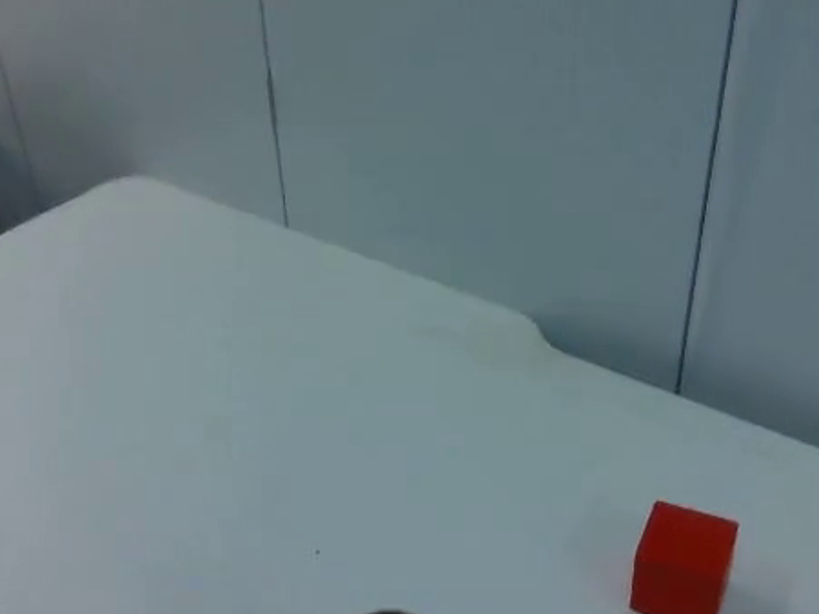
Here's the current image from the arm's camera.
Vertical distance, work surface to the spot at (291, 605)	0.0cm.
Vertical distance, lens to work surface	50.4cm.
